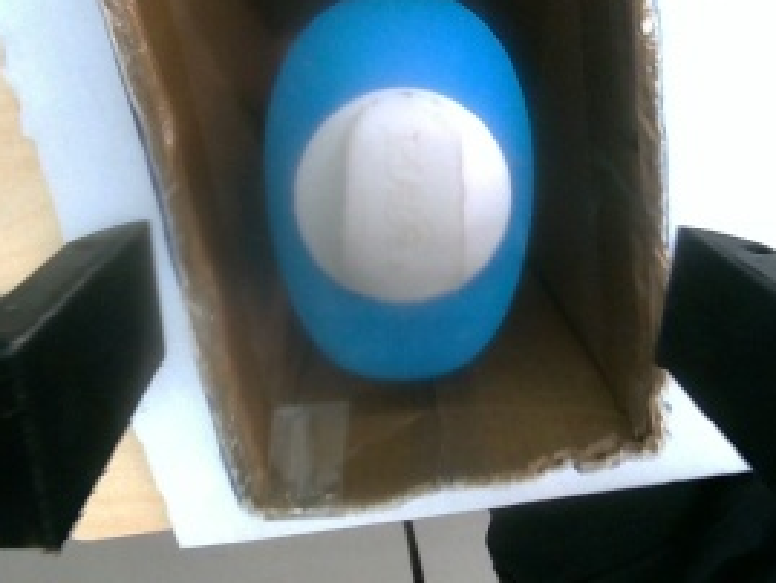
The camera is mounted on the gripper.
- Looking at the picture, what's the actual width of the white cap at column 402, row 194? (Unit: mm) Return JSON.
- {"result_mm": 32}
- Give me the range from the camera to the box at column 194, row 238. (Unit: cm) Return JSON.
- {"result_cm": 13.0}
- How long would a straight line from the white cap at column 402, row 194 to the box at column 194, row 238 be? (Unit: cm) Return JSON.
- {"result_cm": 5.8}
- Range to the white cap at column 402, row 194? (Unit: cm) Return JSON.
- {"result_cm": 8.8}
